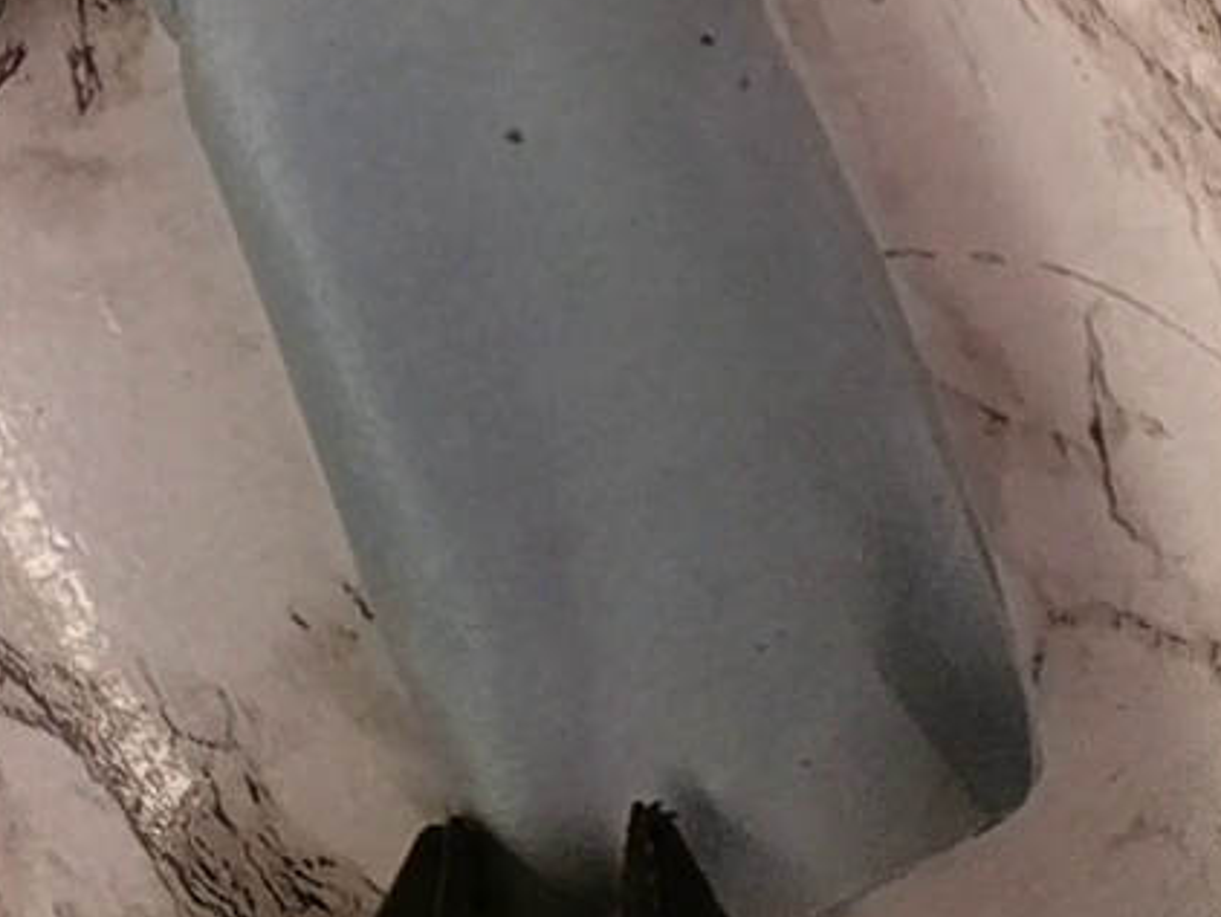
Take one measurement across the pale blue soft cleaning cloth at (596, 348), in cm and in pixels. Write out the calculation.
Physical size: about 6.3 cm
Opposite edges: (322, 459), (867, 240)
Apparent size = sqrt((867 - 322)^2 + (459 - 240)^2) = 587 px
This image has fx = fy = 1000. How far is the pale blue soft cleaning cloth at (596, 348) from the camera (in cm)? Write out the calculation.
Depth = focal length * physical size / apparent size = 1000 * 6.3 / 587 = 10.7 cm
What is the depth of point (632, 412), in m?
0.098
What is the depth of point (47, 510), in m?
0.095
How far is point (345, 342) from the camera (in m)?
0.095
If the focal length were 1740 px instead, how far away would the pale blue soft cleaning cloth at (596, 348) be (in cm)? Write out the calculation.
Depth = focal length * physical size / apparent size = 1740 * 6.3 / 587 = 18.7 cm
